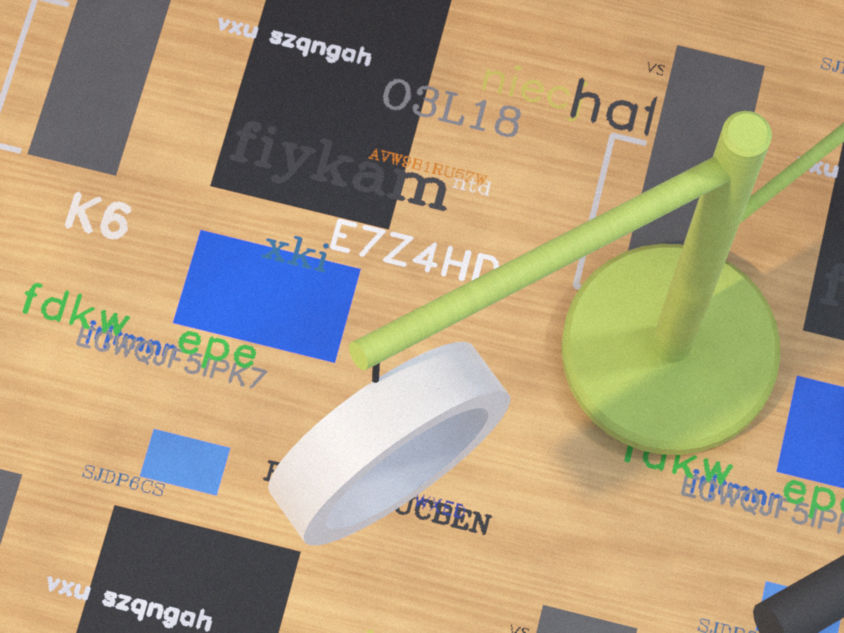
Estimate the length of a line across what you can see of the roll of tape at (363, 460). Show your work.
Physical size ≈ 9.5 cm
Opposite edges: (287, 517), (489, 368)
Size in the image = √((489 - 287)² + (517 - 368)²) = 251 px
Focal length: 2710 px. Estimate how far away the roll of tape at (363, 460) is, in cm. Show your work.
Distance = focal length · physical size / size in the image = 2710 · 9.5 / 251 = 102.6 cm
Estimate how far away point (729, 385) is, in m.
1.24
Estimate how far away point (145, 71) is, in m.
1.30
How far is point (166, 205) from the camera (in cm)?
128.1
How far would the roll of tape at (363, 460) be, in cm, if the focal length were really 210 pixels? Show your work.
Distance = focal length · physical size / size in the image = 210 · 9.5 / 251 = 7.9 cm
